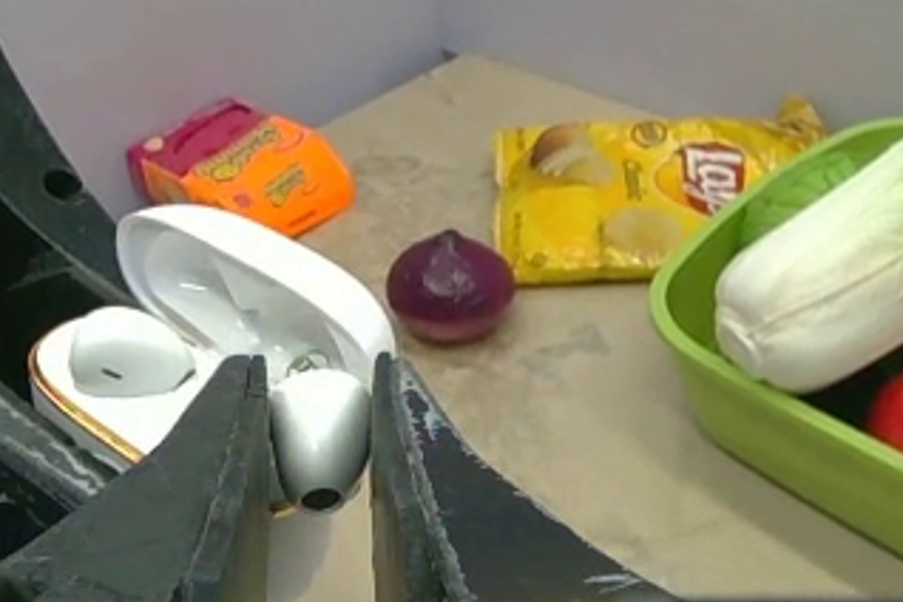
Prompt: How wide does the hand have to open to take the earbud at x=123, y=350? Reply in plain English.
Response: The earbud at x=123, y=350: about 0.017 m.

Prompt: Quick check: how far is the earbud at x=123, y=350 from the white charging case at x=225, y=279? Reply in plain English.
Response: About 0.018 m, straight-line.

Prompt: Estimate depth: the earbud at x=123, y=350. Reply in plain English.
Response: The earbud at x=123, y=350 sits about 0.161 m away.

